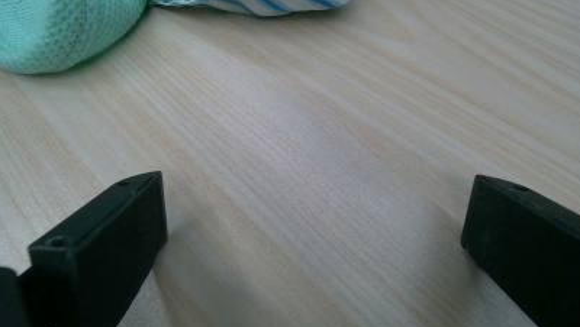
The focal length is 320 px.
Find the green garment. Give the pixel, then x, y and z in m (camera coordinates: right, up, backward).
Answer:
[47, 23], at (-0.087, 0.050, -0.109)

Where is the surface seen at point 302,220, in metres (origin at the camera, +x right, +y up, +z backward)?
(0.004, -0.018, -0.101)

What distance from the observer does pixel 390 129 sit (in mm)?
118

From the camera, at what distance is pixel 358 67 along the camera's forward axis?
0.430 feet

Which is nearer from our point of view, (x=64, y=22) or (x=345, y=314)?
(x=345, y=314)

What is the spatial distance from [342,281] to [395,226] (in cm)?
2.4

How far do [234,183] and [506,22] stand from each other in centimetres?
14.4

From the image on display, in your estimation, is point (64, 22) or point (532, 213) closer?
point (532, 213)

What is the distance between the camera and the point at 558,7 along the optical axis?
15.1 cm

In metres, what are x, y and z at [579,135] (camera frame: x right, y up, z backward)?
(0.107, 0.010, -0.118)

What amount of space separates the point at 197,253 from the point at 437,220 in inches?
3.00

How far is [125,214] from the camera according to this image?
6.4 centimetres

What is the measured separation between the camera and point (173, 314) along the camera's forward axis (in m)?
0.088

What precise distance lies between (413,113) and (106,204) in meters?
0.106

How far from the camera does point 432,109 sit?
0.401 feet

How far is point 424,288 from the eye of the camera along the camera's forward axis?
0.304 ft

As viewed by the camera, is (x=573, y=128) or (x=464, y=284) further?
(x=573, y=128)

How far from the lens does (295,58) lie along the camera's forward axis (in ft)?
0.435
